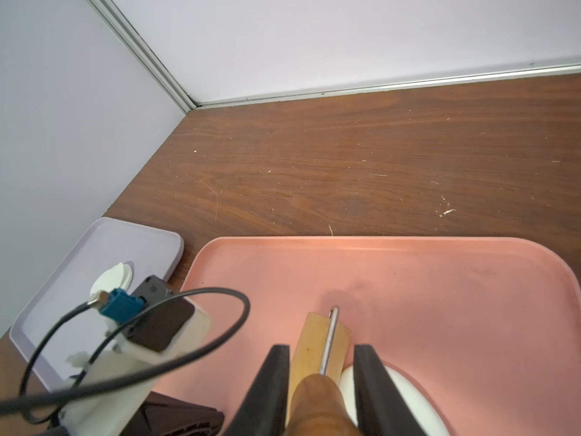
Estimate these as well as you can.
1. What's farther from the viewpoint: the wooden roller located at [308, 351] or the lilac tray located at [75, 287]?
The lilac tray
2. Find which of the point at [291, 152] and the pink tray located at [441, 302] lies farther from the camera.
The point at [291, 152]
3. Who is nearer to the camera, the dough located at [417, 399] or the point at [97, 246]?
The dough located at [417, 399]
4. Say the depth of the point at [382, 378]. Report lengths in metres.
0.07 m
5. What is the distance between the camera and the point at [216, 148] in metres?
0.51 m
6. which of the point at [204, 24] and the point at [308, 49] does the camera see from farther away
The point at [204, 24]
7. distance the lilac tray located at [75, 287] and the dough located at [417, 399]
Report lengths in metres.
0.54 m
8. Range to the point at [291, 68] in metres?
0.47 m
